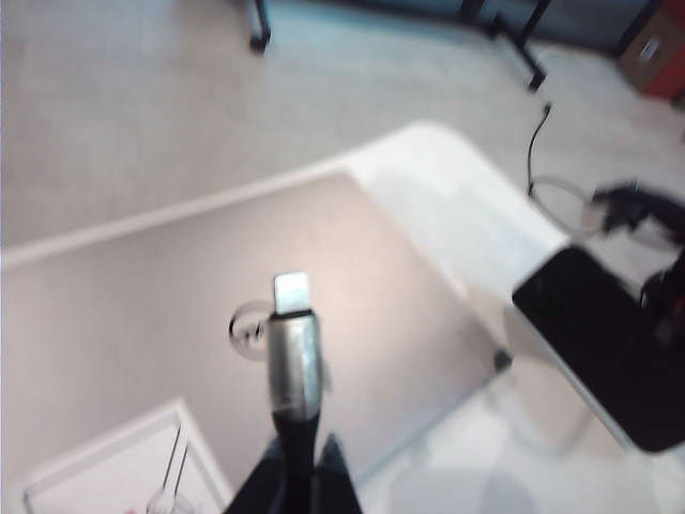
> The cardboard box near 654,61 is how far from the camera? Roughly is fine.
2473 mm
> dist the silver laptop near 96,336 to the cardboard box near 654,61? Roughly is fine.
2952 mm
